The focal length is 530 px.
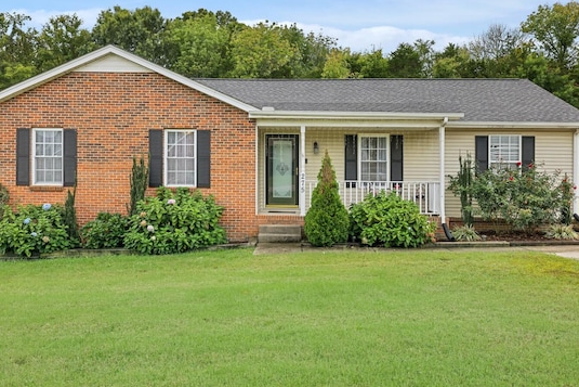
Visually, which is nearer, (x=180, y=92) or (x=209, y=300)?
(x=209, y=300)

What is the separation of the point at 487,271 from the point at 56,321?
6.42m

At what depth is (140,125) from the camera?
12.2 metres

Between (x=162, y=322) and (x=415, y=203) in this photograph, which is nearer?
(x=162, y=322)

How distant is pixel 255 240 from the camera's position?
12.2 meters

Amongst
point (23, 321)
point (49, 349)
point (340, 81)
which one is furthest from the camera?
point (340, 81)

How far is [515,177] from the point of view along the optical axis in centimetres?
1281

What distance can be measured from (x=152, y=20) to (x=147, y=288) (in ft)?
126

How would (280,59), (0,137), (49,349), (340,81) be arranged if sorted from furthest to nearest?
(280,59)
(340,81)
(0,137)
(49,349)

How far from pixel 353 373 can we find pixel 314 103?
970 centimetres

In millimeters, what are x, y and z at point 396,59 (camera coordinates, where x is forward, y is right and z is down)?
(36315, 7385, -9252)

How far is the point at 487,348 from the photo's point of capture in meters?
4.94

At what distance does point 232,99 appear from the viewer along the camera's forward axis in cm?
1199

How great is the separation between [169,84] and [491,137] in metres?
8.42

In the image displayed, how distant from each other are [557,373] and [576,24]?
171ft

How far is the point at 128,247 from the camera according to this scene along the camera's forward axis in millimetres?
11453

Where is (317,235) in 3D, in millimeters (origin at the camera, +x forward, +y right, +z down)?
(11291, 600, 900)

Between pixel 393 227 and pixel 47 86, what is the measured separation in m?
8.45

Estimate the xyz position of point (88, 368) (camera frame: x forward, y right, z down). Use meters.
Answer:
(4.54, -1.73, 1.49)

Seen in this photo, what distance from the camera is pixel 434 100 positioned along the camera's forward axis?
15.5 meters

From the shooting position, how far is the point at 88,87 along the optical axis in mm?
12114

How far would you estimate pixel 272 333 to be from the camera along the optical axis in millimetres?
5430
